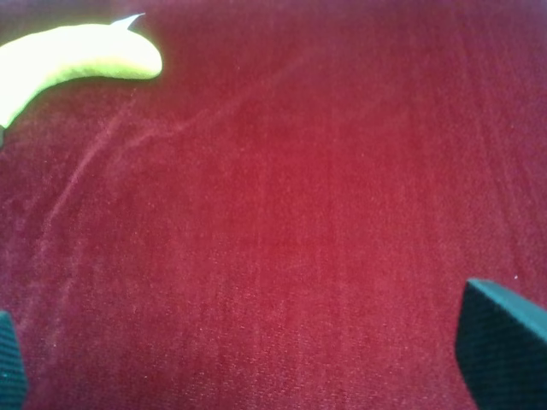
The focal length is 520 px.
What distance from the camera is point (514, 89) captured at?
489mm

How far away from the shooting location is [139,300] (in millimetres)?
383

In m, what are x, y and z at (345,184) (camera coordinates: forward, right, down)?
(0.435, 0.056, -0.026)

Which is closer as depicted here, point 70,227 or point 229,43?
point 70,227

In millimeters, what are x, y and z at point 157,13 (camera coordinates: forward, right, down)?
(576, -132, -221)

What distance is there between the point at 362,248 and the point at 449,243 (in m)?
0.065

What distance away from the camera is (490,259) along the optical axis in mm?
389

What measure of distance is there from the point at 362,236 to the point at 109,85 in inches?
11.45

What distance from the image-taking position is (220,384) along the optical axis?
1.132ft

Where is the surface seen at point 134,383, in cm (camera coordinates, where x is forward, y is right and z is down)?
(34.8, -9.5, 11.0)

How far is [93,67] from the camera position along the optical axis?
508 mm

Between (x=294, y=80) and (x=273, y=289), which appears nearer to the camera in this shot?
(x=273, y=289)

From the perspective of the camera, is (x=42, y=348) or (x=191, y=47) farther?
(x=191, y=47)

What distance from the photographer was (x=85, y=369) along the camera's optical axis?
0.355m

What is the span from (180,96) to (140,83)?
0.046m

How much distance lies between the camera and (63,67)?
50.5 cm

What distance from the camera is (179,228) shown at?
0.417m

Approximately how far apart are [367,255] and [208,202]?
0.136 m

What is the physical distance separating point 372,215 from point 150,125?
21.8 cm

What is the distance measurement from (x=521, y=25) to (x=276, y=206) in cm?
33.5

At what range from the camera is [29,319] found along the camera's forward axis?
0.378 metres
